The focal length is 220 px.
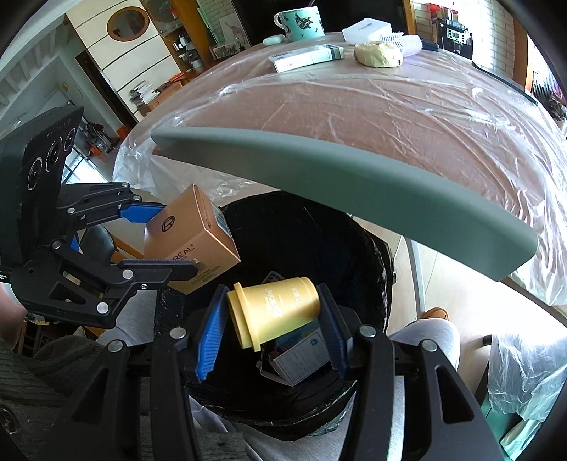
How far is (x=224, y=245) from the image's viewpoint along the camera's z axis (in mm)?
147

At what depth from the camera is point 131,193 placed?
161mm

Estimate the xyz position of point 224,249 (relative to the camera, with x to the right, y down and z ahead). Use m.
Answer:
(-0.034, 0.008, 0.148)

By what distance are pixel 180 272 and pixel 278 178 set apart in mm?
87

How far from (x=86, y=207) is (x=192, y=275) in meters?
0.107

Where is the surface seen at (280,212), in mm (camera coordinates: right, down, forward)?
(7, -28, 235)

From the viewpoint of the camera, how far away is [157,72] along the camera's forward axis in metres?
1.781

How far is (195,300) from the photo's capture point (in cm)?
26.6

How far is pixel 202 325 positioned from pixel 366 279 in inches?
5.56

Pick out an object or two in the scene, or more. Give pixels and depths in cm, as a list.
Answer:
- yellow cup [275, 312]: 9.4 cm

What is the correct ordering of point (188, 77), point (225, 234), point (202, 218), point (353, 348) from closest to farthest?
point (353, 348), point (202, 218), point (225, 234), point (188, 77)

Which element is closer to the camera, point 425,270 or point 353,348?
point 353,348

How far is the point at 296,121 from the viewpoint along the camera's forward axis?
140mm

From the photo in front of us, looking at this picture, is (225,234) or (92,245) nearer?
(225,234)

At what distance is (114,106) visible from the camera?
2.367m

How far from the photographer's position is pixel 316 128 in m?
0.130

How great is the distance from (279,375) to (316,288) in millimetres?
189

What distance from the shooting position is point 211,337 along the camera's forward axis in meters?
0.080
